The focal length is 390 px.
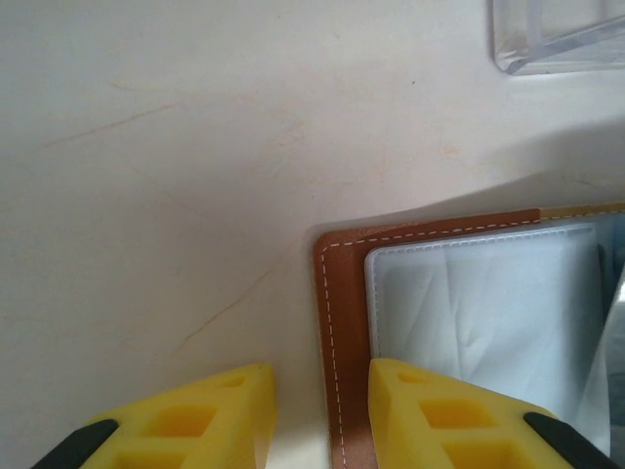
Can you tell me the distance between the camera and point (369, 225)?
0.302 ft

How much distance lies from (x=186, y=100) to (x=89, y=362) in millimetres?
59

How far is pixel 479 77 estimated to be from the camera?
9.4 centimetres

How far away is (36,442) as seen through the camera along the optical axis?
0.264 feet

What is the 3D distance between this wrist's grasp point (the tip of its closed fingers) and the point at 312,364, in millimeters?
3

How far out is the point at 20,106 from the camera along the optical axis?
7.1 cm

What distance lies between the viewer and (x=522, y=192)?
0.333 ft

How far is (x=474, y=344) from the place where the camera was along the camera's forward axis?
0.10m

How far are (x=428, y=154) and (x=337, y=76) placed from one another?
0.094ft

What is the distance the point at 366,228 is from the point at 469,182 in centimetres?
3.0

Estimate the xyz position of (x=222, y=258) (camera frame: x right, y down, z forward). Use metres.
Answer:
(-0.020, 0.005, 0.085)

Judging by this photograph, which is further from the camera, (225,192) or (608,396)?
(608,396)

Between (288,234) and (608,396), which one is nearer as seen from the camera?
(288,234)

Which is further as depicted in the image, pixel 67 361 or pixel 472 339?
pixel 472 339

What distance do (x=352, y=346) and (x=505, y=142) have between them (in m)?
0.07

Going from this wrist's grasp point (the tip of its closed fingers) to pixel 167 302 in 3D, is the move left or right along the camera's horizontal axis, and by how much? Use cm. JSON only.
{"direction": "left", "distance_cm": 3.3}

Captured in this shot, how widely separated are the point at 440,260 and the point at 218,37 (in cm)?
7.2

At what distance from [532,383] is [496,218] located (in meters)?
0.05

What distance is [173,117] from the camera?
7.8 cm

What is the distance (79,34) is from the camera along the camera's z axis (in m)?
0.07

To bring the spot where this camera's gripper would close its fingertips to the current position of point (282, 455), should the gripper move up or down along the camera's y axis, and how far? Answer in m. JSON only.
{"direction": "down", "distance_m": 0.021}

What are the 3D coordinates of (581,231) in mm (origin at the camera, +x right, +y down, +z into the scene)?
(73, -1, 104)

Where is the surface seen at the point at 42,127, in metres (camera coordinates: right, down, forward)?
(-0.052, -0.020, 0.073)

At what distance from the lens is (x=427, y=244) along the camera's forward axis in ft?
0.31

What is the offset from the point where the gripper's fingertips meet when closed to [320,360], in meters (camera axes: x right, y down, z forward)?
(0.000, -0.004, 0.001)
